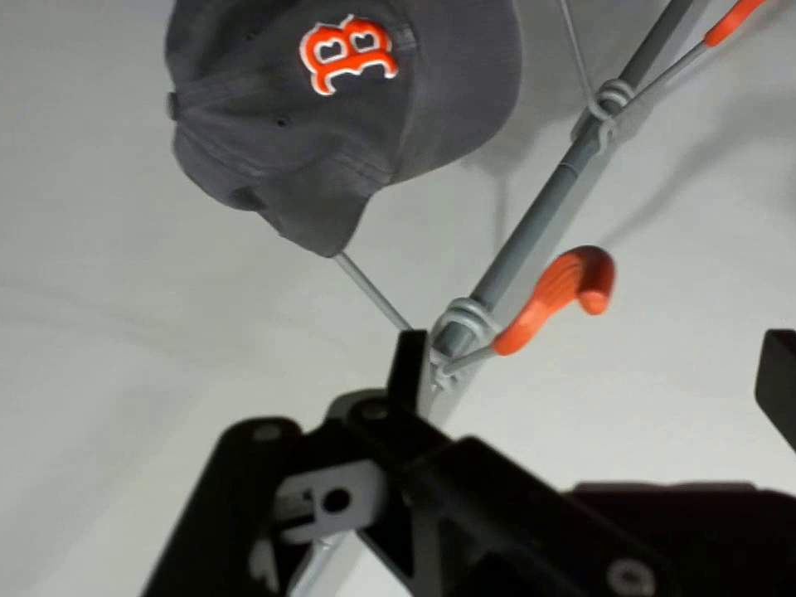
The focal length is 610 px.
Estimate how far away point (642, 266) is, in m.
0.802
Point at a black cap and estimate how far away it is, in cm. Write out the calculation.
Position in the image: (342, 94)
Edges: (176, 128), (500, 128)
Apparent size = 500 − 176 = 324 px
Physical size ≈ 19.3 cm
Depth = focal length × physical size / apparent size = 610 × 19.3 / 324 = 36.3 cm
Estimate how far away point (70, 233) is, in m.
0.757
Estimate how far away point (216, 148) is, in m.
0.318
